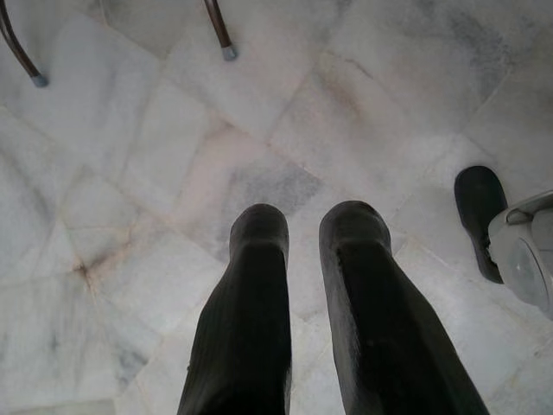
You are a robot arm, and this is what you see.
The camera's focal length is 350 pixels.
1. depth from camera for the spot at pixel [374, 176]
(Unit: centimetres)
Approx. 60.8 cm
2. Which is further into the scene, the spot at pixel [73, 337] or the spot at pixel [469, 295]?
The spot at pixel [73, 337]
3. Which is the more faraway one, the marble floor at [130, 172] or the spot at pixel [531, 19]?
The marble floor at [130, 172]
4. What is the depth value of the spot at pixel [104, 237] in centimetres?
Approx. 74.9 cm
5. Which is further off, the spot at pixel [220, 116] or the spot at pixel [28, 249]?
The spot at pixel [28, 249]
